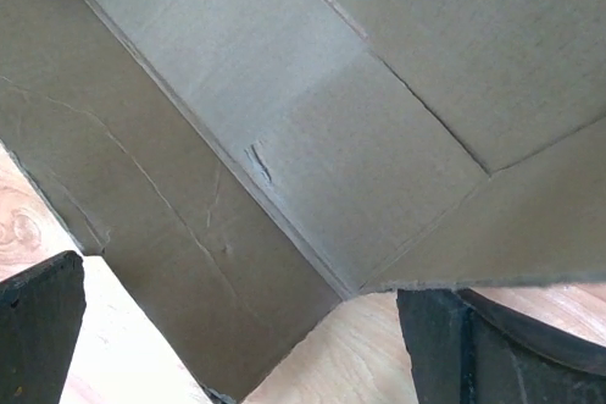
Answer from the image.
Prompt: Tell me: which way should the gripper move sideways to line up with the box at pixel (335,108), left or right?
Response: right

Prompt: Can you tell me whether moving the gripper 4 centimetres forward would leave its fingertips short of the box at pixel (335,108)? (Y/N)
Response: Y.

